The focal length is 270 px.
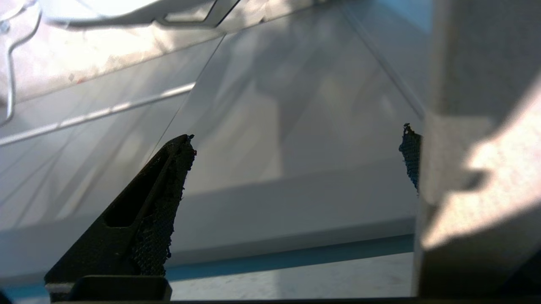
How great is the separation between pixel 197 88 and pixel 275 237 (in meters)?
0.350

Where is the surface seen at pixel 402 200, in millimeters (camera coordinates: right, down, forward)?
(88, 32, 184)

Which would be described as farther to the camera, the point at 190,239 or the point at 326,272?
the point at 190,239

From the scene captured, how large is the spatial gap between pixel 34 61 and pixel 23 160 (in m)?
0.580

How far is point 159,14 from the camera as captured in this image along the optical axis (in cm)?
57.6

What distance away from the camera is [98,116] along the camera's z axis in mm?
523

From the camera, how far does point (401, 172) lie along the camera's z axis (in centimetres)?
20.4

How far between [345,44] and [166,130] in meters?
0.303

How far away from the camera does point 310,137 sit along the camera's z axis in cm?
27.1

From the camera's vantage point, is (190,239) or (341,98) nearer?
(190,239)

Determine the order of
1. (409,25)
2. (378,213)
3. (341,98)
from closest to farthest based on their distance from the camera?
1. (378,213)
2. (341,98)
3. (409,25)

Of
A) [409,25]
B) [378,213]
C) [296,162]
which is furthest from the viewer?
[409,25]

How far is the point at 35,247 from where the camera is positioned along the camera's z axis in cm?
26.4

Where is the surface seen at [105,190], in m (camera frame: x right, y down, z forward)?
(-0.187, 0.041, 0.306)

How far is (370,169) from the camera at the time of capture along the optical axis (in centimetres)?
21.5

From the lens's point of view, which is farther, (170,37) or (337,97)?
(170,37)

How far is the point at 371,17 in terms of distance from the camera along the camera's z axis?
1.608 feet

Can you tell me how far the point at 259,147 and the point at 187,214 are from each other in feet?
0.314

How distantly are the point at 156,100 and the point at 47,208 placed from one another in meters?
0.244

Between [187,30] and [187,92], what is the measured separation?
0.381 meters

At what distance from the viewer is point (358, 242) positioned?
0.171m

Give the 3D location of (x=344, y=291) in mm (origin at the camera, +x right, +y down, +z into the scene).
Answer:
(34, 66, 129)

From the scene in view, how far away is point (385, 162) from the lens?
0.215m
